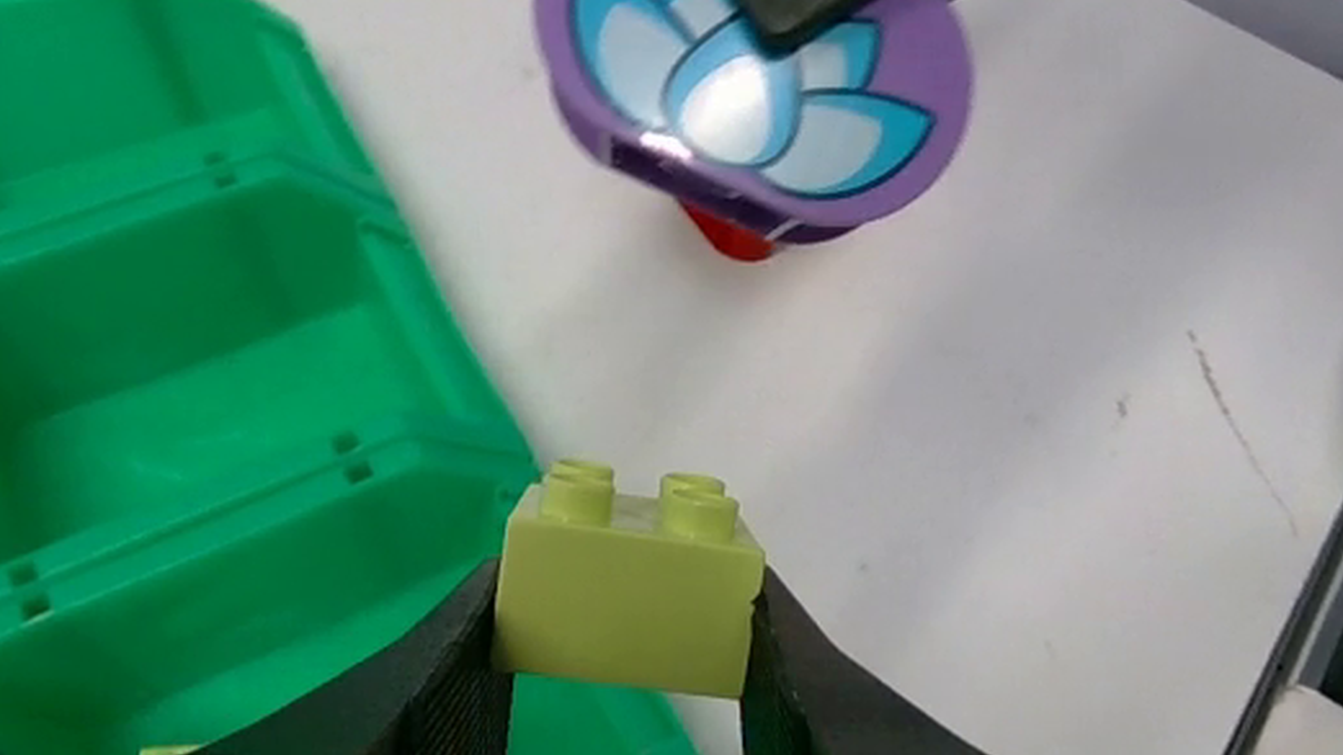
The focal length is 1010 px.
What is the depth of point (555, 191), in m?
0.441
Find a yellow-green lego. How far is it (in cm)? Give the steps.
Pixel: (630, 581)
Endpoints: (500, 561), (758, 593)
Apparent size = sqrt((758 - 500)^2 + (593 - 561)^2) = 260 px
Real size: about 3.2 cm
Distance from the camera = focal length * real size / apparent size = 1010 * 3.2 / 260 = 12.4 cm
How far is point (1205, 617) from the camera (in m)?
0.372
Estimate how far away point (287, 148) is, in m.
0.345
